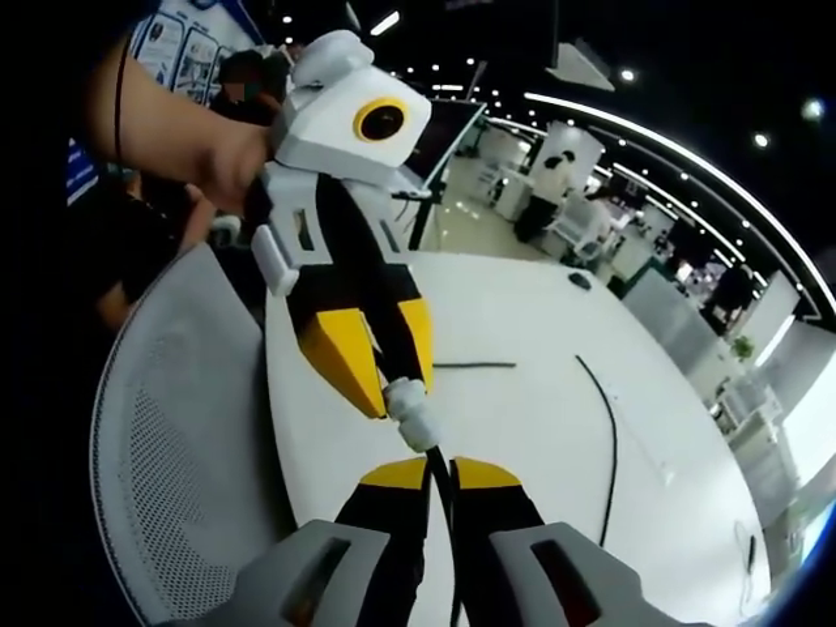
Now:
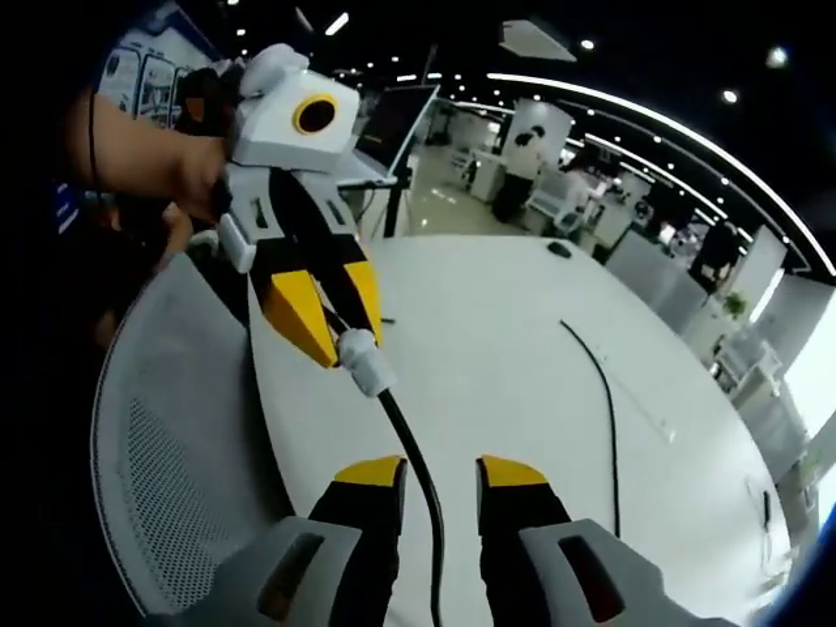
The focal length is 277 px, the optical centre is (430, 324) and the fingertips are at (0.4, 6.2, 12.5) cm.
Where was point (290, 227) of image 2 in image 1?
[339, 251]
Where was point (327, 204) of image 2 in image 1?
[380, 225]
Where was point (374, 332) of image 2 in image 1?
[424, 381]
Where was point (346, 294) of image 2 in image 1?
[398, 336]
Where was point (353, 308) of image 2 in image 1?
[404, 354]
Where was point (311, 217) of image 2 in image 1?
[362, 240]
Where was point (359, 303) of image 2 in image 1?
[412, 349]
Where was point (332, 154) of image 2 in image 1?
[390, 168]
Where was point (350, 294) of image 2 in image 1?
[403, 337]
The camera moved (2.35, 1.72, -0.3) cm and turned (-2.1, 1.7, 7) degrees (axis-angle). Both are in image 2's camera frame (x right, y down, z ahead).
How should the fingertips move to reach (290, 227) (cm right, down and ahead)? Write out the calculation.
Same point in image 1: (339, 251)
Lens distortion: too large to triangulate
Estimated depth ≈ 14.0 cm
Right of the camera ≈ -8.2 cm
Down from the camera ≈ -5.7 cm
From the fingertips = (right, down, depth) - fingertips = (-8.2, -5.7, 14.0) - (0.4, 6.2, 12.5) = (-8.6, -11.9, 1.5) cm
Between the fingers? no
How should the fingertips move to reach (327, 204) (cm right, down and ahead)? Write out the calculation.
Same point in image 1: (380, 225)
Lens distortion: too large to triangulate
Estimated depth ≈ 15.2 cm
Right of the camera ≈ -6.4 cm
Down from the camera ≈ -7.5 cm
From the fingertips = (right, down, depth) - fingertips = (-6.4, -7.5, 15.2) - (0.4, 6.2, 12.5) = (-6.8, -13.7, 2.7) cm
Between the fingers? no
